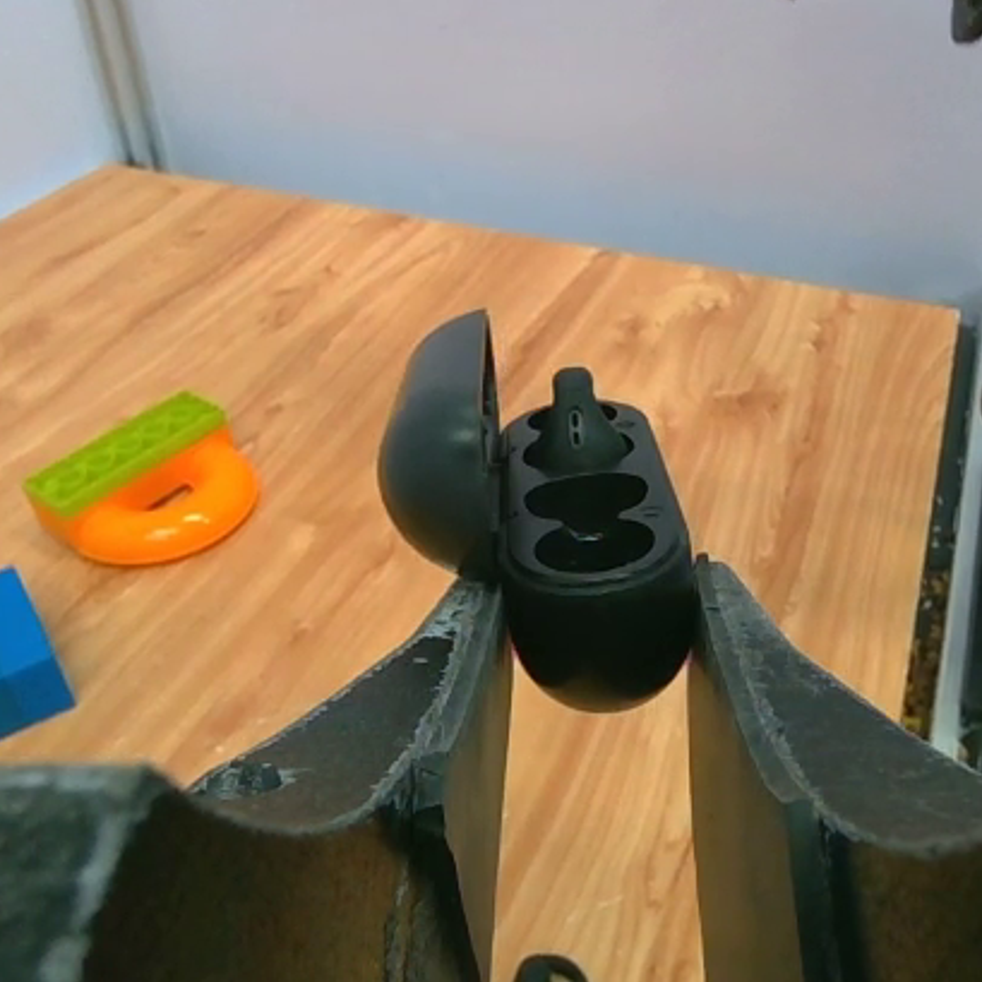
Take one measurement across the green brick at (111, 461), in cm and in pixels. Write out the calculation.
Actual size ≈ 9.4 cm
Endpoints: (39, 503), (212, 404)
Size in the image = √((212 - 39)² + (503 - 404)²) = 199 px
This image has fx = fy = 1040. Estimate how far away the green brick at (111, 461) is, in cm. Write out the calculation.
Depth = focal length · actual size / size in the image = 1040 · 9.4 / 199 = 49.1 cm
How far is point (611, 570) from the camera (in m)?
0.13
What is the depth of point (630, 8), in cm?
71.6
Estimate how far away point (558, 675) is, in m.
0.10
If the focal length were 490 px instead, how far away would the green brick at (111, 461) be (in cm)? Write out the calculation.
Depth = focal length · actual size / size in the image = 490 · 9.4 / 199 = 23.1 cm
